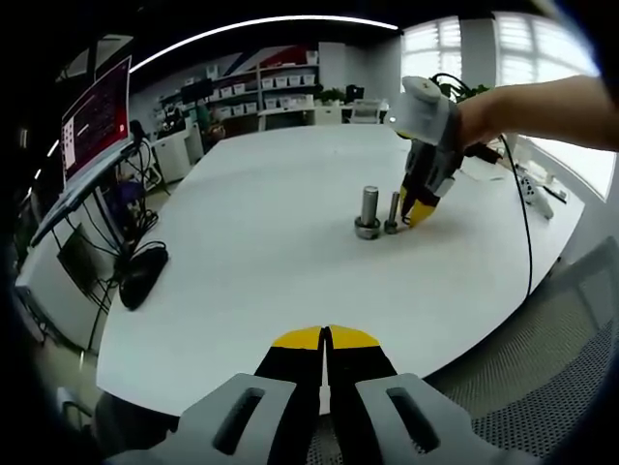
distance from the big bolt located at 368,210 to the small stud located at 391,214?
4.1 cm
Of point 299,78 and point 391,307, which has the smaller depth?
point 391,307
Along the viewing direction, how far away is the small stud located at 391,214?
27.3 cm
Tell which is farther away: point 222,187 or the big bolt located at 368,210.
point 222,187
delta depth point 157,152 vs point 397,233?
212.9 cm
